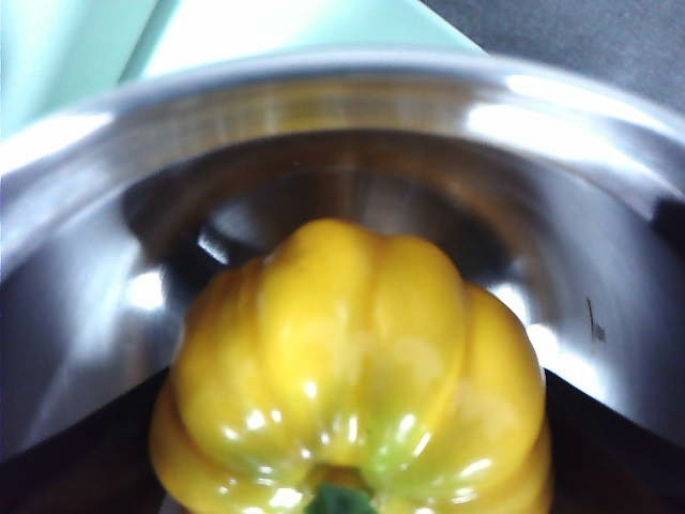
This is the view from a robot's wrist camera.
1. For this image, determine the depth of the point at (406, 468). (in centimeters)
Looking through the camera, the point at (406, 468) is about 7.2 cm away.
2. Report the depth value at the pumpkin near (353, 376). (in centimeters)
The z-distance from the camera to the pumpkin near (353, 376) is 7.3 cm.
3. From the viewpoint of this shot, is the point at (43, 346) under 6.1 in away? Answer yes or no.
yes
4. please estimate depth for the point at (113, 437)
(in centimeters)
From where the picture was taken, the point at (113, 437) is about 8.6 cm away.
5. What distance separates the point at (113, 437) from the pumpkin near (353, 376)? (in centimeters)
From the point at (113, 437) to the pumpkin near (353, 376) it is 4.6 cm.
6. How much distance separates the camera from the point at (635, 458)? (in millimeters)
In camera coordinates, the point at (635, 458) has a depth of 76 mm.
